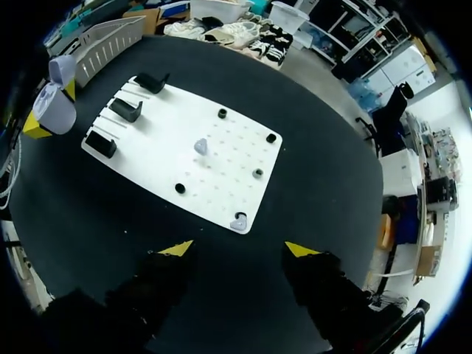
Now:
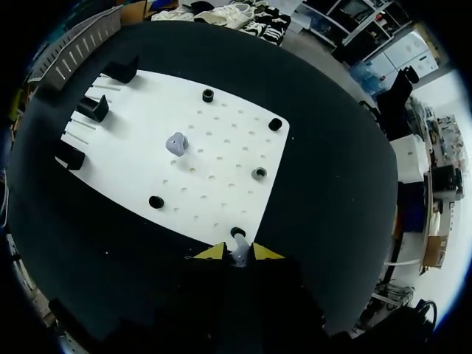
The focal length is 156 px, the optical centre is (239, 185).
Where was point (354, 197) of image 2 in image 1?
[336, 199]
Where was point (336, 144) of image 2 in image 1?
[321, 155]
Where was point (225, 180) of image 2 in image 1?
[232, 176]
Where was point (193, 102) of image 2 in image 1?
[210, 117]
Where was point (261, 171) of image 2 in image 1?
[259, 171]
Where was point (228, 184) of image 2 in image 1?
[235, 179]
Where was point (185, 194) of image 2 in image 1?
[202, 184]
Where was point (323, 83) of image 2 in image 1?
[314, 104]
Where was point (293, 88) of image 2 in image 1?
[287, 109]
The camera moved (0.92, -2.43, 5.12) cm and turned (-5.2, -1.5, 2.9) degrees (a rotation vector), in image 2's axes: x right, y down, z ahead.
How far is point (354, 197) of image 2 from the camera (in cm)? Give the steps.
Same point in image 1: (336, 199)
Lens distortion: too large to triangulate
Depth ≈ 19.9 cm
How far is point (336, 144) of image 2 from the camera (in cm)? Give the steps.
Same point in image 1: (321, 155)
Lens distortion: too large to triangulate
Depth ≈ 20.0 cm
